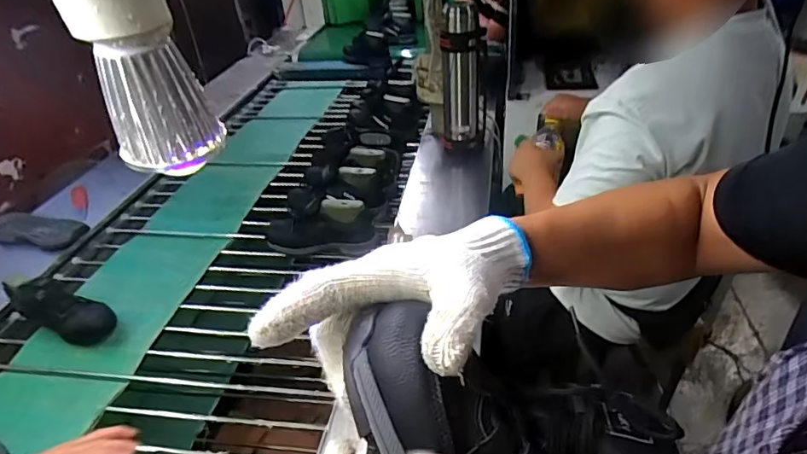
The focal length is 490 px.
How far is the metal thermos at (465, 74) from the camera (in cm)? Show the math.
Edge pixels: (460, 1), (464, 147)
Physical size across the view ≈ 42.5 cm
Size in the image = √((464 - 460)² + (147 - 1)²) = 146 px
Depth = focal length × physical size / size in the image = 490 × 42.5 / 146 = 142.6 cm
